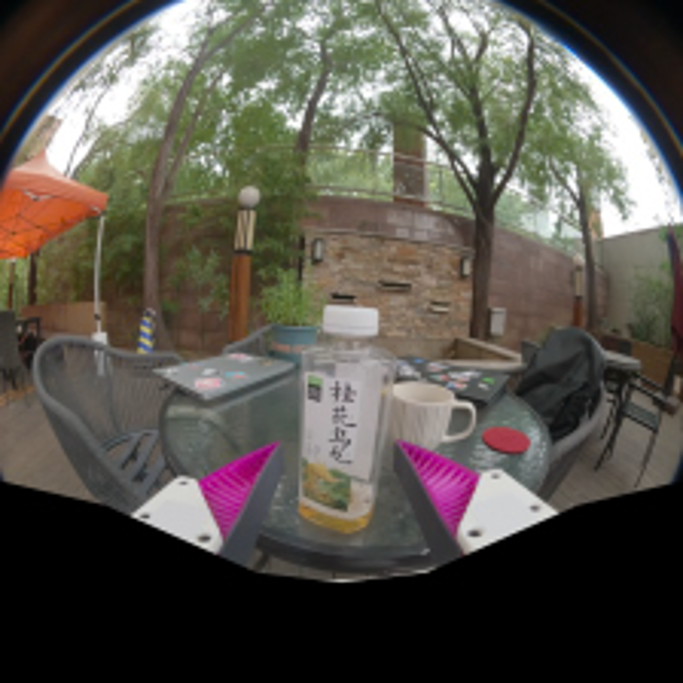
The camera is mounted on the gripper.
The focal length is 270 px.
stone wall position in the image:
(x=397, y=269)
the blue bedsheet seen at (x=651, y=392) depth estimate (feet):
blue bedsheet not visible
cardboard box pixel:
cardboard box not visible
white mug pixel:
(x=425, y=416)
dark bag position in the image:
(x=562, y=379)
